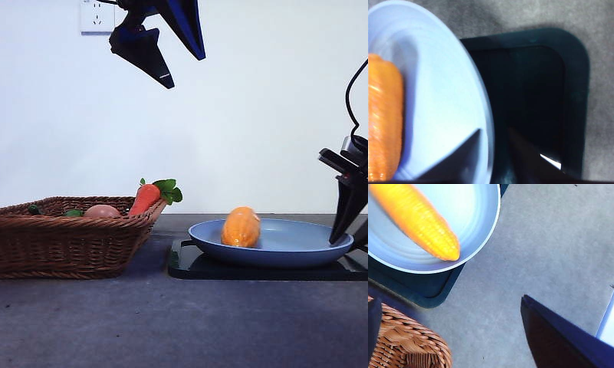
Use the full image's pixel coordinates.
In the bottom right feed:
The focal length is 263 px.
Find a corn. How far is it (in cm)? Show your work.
Pixel: (414, 219)
Endpoints: (400, 229), (429, 202)
Size in the image = sqrt((429 - 400)^2 + (229 - 202)^2) = 40 px
True size ≈ 4.8 cm
Depth = focal length * true size / size in the image = 263 * 4.8 / 40 = 31.6 cm
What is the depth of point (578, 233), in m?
0.40
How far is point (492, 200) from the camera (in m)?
0.35
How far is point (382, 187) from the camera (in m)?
0.31
